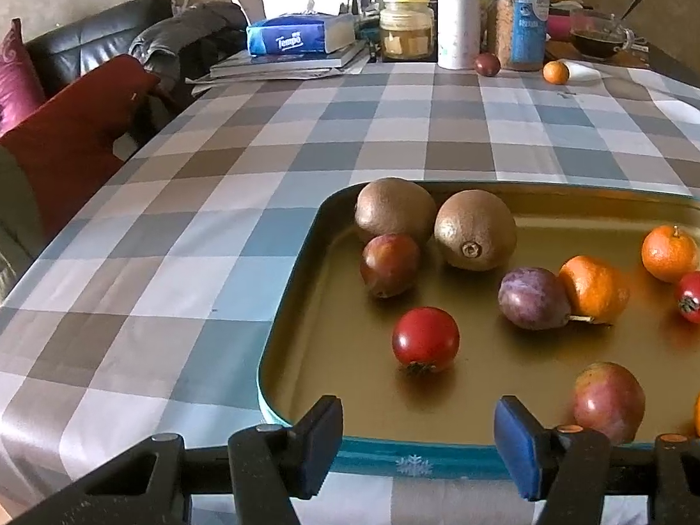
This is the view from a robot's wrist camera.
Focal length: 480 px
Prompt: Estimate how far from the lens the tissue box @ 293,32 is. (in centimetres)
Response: roughly 68.0 centimetres

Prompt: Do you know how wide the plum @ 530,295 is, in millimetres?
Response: roughly 38 millimetres

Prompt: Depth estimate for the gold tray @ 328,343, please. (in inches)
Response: roughly 10.4 inches

